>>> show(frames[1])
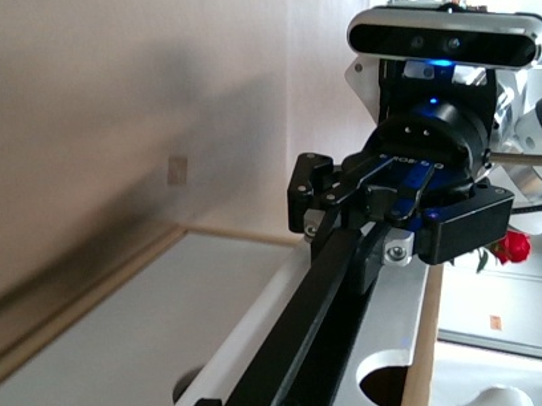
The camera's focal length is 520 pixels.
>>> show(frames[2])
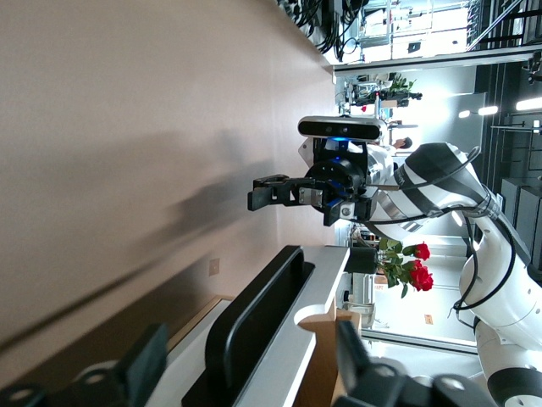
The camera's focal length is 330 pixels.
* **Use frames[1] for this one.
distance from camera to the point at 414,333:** 9.4 inches.
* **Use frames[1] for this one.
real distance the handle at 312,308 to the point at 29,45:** 7.3 inches.
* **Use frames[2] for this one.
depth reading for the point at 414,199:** 17.3 inches.
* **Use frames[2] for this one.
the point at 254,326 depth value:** 9.6 inches.
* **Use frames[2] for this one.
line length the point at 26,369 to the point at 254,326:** 6.3 inches.
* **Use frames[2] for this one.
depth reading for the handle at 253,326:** 9.6 inches.
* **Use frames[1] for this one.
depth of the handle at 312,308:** 7.6 inches.
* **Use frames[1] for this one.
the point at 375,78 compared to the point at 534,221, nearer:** The point at 375,78.
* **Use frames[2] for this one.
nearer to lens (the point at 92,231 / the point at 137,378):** The point at 137,378.
